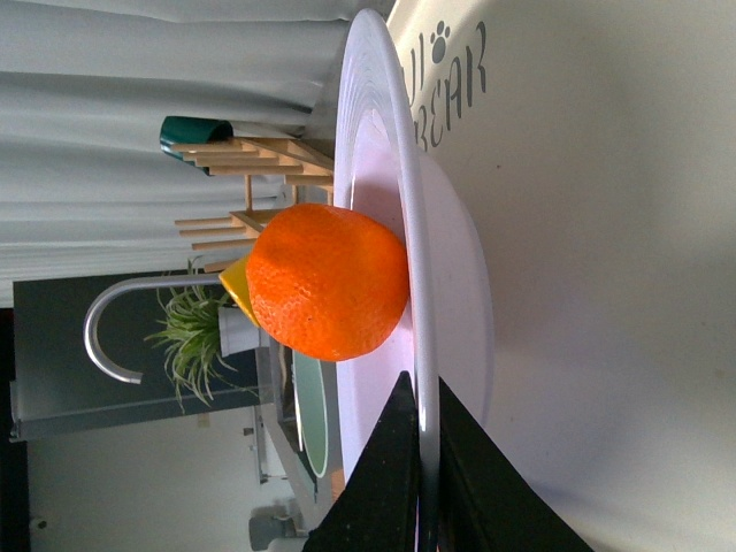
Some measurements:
<question>Determine whether the orange at <328, 269> is narrower than 3.2 cm.</question>
<answer>No</answer>
<question>Please tell me the depth of the orange at <328, 269> as seen from the camera.</question>
<answer>Roughly 15.5 cm</answer>
